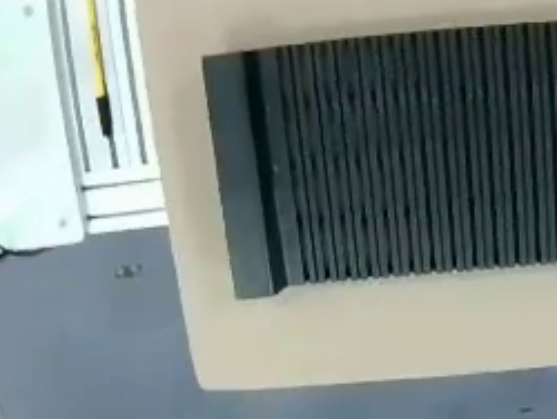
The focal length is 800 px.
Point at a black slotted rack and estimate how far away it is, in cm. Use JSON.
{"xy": [453, 150], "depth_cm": 56.5}
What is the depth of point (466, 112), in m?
0.556
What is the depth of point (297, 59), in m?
0.546
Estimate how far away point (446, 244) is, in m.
0.585
